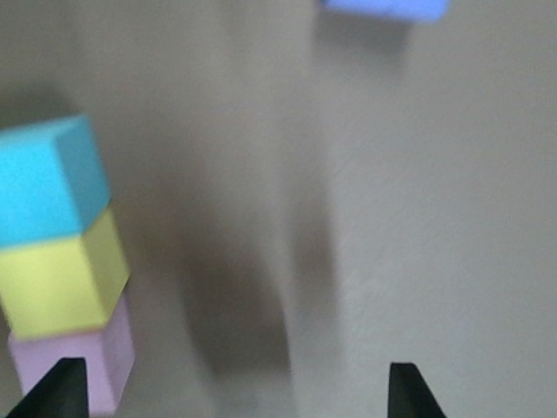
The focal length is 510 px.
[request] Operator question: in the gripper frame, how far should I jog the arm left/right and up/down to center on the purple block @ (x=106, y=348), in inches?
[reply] It's 3.8in to the left and 2.1in down in the gripper's frame.
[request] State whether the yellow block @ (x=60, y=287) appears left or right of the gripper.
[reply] Left for the yellow block @ (x=60, y=287).
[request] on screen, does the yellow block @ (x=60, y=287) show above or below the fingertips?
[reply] The yellow block @ (x=60, y=287) appears above the fingertips in the 2D image.
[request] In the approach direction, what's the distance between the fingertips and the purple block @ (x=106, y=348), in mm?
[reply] Roughly 164mm ahead of the tips.
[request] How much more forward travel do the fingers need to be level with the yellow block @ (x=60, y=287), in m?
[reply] It's 0.143m.
